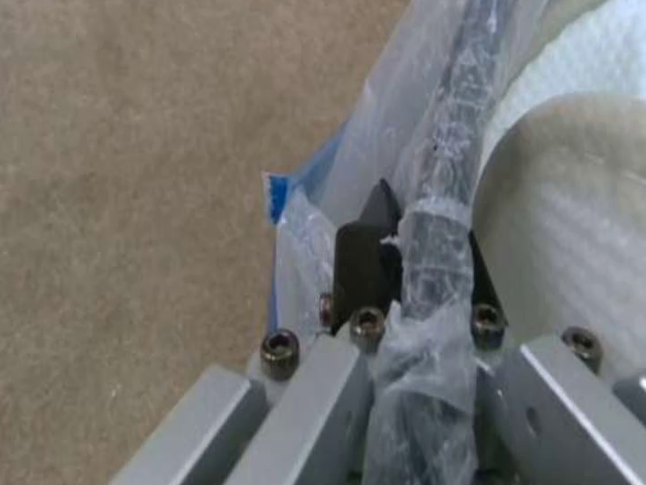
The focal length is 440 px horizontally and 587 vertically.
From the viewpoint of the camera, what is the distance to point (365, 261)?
11.5 cm

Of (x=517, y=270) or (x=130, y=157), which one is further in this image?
(x=130, y=157)

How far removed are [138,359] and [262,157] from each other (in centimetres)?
15.3

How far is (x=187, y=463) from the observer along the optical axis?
0.230 feet

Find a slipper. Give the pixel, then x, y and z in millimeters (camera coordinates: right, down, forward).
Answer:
[629, 252], at (89, 2, 122)

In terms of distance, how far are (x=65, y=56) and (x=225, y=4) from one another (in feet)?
0.464

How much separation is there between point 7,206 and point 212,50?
186 millimetres

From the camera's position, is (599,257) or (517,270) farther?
(517,270)

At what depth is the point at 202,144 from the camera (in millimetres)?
383

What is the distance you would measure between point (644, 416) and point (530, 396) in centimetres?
1.9

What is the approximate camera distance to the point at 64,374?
12.72 inches

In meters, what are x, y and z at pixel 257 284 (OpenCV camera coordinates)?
(-0.051, 0.025, 0.357)

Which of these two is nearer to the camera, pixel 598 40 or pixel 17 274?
pixel 598 40

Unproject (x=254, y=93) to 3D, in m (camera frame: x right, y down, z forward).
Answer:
(-0.061, -0.101, 0.403)

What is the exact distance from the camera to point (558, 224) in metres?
0.141

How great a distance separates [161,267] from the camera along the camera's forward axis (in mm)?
351

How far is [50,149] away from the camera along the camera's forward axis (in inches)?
14.41

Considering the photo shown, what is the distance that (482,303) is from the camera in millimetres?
107
